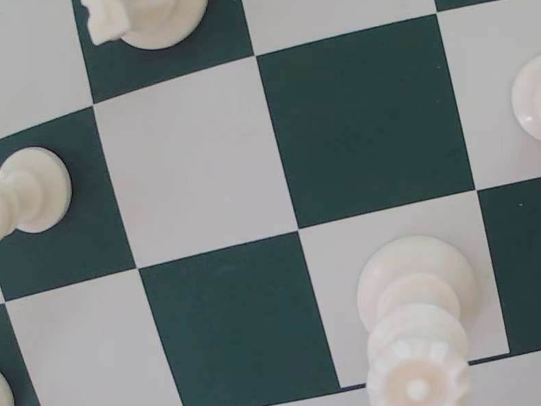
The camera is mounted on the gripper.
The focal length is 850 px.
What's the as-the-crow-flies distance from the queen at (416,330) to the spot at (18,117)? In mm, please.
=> roughly 100 millimeters
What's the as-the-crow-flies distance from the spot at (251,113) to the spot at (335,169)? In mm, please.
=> roughly 20 millimeters
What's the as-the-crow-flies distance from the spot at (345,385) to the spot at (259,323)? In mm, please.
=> roughly 23 millimeters
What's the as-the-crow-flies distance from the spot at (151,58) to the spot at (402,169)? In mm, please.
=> roughly 56 millimeters
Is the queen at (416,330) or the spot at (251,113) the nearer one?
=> the queen at (416,330)
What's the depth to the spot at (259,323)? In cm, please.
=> roughly 17.7 centimeters
